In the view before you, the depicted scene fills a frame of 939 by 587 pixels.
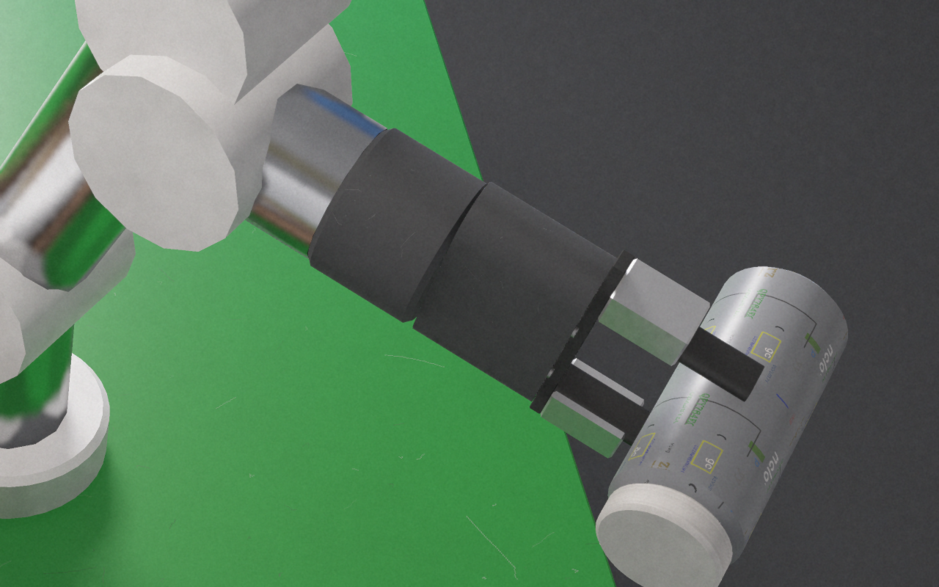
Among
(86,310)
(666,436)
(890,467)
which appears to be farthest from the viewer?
(890,467)

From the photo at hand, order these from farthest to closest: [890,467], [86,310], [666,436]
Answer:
1. [890,467]
2. [86,310]
3. [666,436]

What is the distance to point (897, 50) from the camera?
2858 millimetres

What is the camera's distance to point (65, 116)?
925 mm

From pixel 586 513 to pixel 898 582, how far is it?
103.0cm

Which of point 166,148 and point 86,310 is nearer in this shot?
point 166,148

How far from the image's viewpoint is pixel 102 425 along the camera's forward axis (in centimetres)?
113.1

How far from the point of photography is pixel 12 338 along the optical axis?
3.313 feet

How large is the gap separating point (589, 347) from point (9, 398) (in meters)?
1.285

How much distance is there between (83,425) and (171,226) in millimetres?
284

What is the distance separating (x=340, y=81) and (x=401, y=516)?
35.1cm

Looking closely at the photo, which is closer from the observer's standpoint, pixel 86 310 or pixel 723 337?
pixel 723 337

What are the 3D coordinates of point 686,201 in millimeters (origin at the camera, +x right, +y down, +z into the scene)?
(271, -115, 2526)

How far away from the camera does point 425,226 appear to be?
0.851 meters

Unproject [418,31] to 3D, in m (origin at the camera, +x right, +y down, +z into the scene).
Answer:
(-0.038, -0.196, 1.510)

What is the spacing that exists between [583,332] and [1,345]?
32.2cm

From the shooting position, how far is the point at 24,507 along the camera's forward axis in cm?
110.6

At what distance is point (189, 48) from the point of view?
83.8 cm

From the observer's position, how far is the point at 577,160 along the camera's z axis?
100.10 inches

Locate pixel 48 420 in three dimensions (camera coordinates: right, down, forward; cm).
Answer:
(-23.1, 7.0, 110.7)

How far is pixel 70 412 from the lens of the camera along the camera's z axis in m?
1.131

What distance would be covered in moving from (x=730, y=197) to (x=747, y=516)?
5.724ft

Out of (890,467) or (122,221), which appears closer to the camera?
(122,221)
